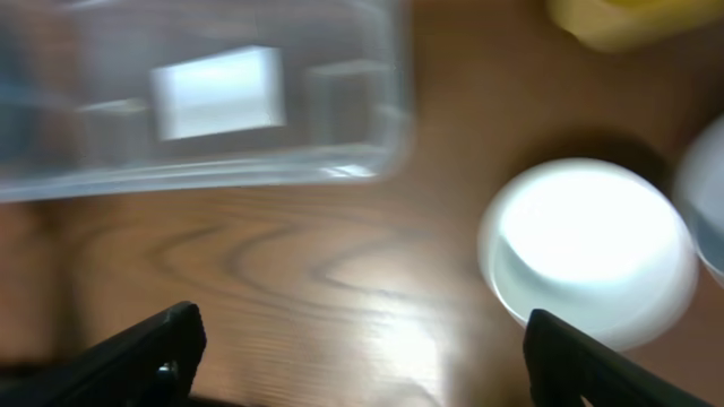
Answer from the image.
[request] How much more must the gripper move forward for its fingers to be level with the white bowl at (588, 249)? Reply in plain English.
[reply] Ignoring sideways offset, the white bowl at (588, 249) is ahead of the fingertips along the gripper's axis by 16.8 cm.
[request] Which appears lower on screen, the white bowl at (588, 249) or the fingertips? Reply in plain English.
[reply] In the camera image, the fingertips appear lower than the white bowl at (588, 249).
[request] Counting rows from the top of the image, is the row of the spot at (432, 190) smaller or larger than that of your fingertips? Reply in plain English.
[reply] The row number is smaller for the spot at (432, 190).
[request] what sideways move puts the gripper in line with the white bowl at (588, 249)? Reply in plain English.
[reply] The left-right offset of the white bowl at (588, 249) with respect to the end effector is 17.5 cm to the right.
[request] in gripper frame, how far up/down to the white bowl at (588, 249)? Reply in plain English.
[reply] For the arm to point straight at the white bowl at (588, 249), its up/down shift in gripper coordinates is 7.7 cm down.
